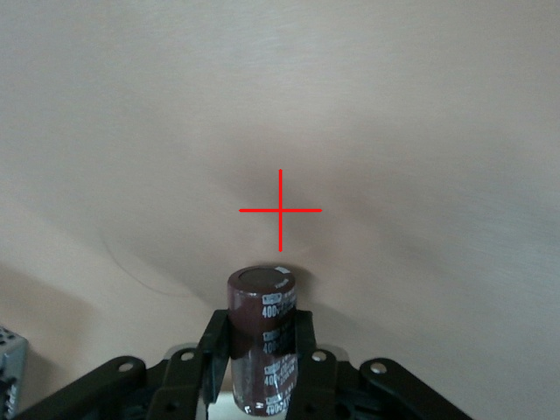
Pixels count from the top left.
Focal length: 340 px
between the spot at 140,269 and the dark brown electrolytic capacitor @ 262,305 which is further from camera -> spot at 140,269
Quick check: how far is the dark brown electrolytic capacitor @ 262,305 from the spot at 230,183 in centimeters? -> 6.0
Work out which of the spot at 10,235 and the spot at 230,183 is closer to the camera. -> spot at 230,183
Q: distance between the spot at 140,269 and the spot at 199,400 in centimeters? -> 11.1
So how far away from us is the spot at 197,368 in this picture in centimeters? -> 10.9
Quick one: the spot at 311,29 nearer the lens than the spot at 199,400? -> No.
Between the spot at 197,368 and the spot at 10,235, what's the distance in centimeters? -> 15.9
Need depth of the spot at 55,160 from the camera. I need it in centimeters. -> 17.7
